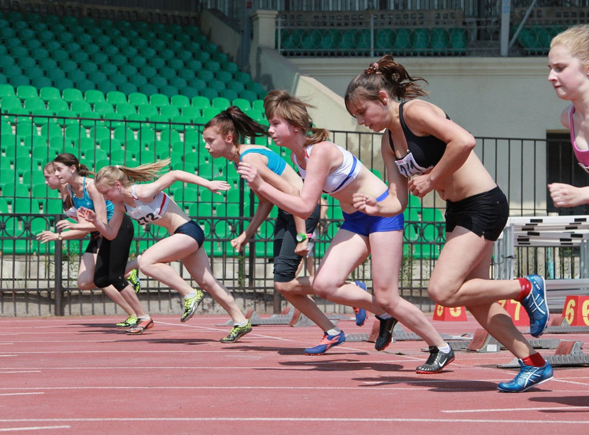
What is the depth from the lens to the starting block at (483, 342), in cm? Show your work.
Edges: (466, 347), (500, 347)
True size parallel to the image plane ~ 24.8 cm
Apparent size = 500 - 466 = 34 px
Focal length ~ 850 px
Distance from the camera = focal length * true size / apparent size = 850 * 24.8 / 34 = 620.0 cm
